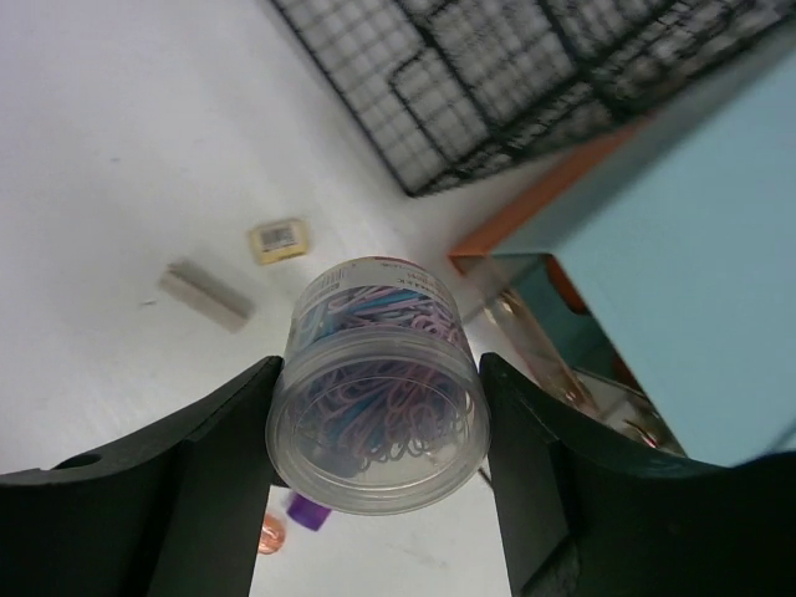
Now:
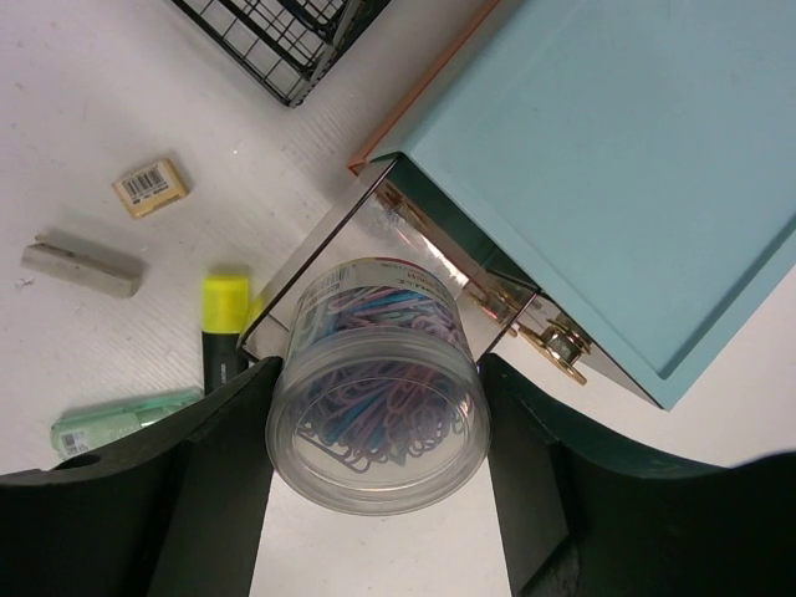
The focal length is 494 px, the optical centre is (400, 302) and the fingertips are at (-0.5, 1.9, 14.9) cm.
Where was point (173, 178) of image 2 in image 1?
[301, 237]
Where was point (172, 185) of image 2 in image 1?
[299, 243]
